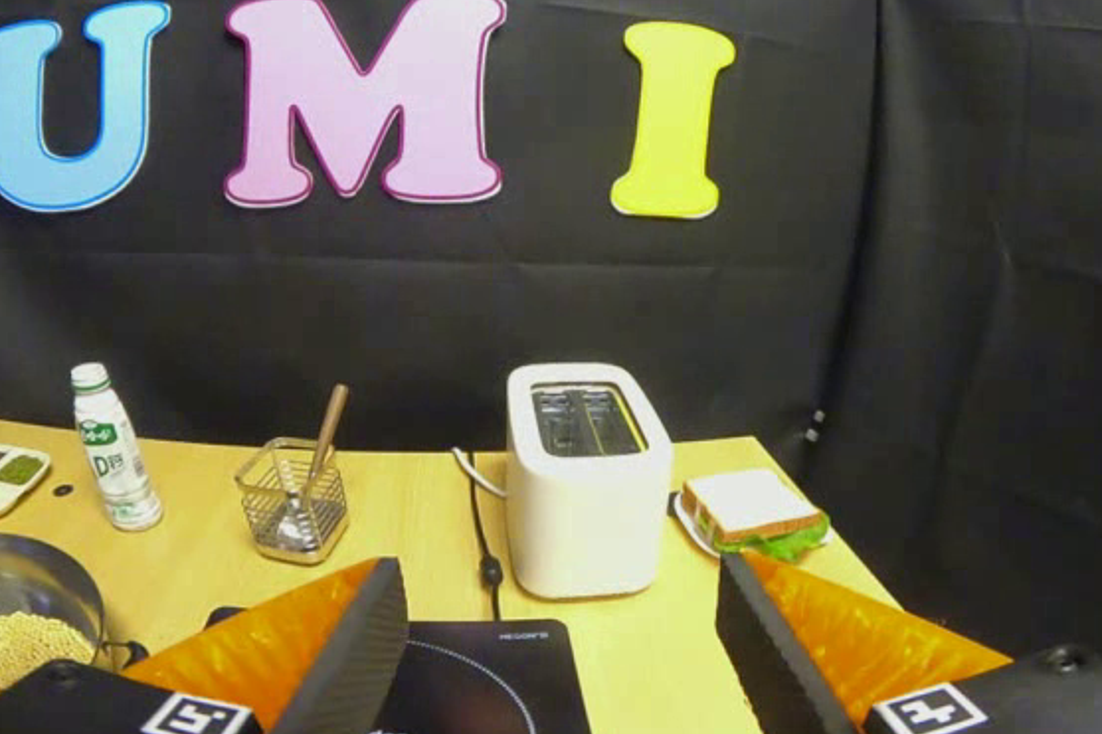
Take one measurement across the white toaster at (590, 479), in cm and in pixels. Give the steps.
Physical size ≈ 12.5 cm
Edge pixels: (507, 479), (669, 479)
Apparent size = 669 - 507 = 162 px
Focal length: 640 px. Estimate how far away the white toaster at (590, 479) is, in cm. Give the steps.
Depth = focal length · physical size / apparent size = 640 · 12.5 / 162 = 49.4 cm
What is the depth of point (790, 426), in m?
1.06
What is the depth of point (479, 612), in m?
0.48
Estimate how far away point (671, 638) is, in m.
0.44
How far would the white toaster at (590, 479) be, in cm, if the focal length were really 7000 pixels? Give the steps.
Depth = focal length · physical size / apparent size = 7000 · 12.5 / 162 = 540.1 cm
